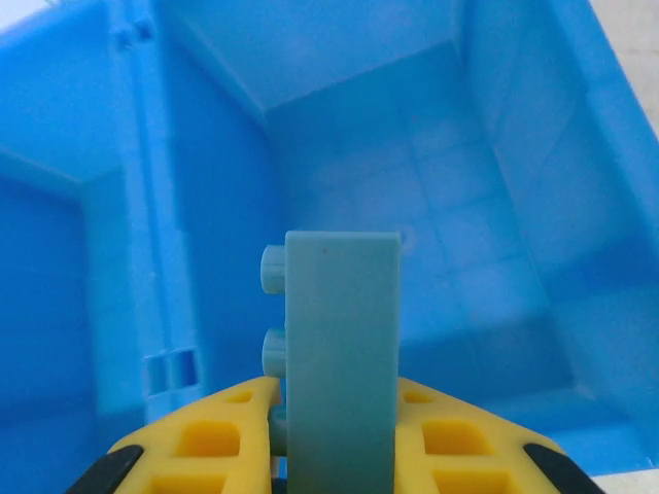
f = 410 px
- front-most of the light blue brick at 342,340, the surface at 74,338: the light blue brick at 342,340
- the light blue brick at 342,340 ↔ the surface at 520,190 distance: 167 mm
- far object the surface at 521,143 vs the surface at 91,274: the surface at 91,274
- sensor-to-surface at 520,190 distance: 197 mm
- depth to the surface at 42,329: 242 mm
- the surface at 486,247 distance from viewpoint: 215 mm
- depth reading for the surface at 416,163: 234 mm
